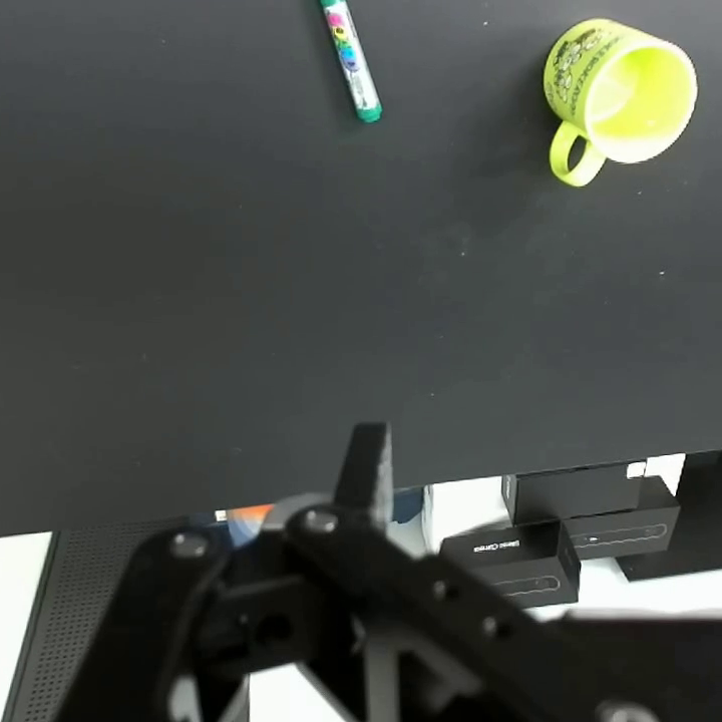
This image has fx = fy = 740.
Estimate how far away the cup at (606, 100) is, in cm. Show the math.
Physical size ~ 10.9 cm
Opposite edges: (551, 105), (696, 93)
Apparent size = sqrt((696 - 551)**2 + (105 - 93)**2) = 145 px
Depth = focal length * physical size / apparent size = 740 * 10.9 / 145 = 55.6 cm
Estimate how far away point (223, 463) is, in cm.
74.7
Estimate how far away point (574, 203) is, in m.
0.677
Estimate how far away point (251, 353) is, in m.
0.683
